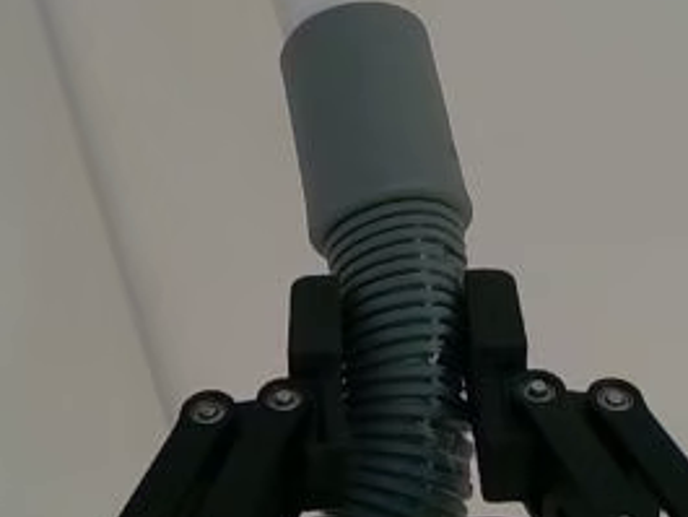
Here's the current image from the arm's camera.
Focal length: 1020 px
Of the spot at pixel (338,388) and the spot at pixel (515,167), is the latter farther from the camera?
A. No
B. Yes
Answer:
B
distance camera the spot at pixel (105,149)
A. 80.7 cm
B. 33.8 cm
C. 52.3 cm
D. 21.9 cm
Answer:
C
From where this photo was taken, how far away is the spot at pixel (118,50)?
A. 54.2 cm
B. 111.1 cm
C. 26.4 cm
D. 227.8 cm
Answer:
A
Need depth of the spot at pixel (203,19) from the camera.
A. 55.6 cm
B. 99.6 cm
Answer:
A
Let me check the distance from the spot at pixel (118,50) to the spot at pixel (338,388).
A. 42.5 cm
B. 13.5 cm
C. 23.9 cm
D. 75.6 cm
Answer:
A
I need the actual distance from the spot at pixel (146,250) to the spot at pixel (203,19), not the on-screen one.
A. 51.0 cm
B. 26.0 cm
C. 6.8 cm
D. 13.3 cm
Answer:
D
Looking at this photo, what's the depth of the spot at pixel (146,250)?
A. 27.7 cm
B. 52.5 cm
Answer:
B
